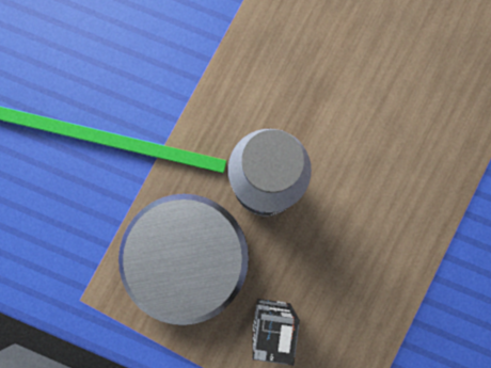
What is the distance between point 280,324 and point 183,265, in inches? 3.0 inches
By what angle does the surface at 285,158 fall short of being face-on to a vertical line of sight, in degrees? 0 deg
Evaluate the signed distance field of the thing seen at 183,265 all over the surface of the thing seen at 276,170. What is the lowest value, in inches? 0.4 inches
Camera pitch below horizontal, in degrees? 85 deg
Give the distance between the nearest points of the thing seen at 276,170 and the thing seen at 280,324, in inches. 2.3 inches
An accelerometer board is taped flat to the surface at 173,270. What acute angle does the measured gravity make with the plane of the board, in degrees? 90 deg
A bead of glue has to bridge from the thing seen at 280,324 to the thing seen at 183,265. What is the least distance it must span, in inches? 0.6 inches
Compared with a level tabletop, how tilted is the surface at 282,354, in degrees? 0 deg
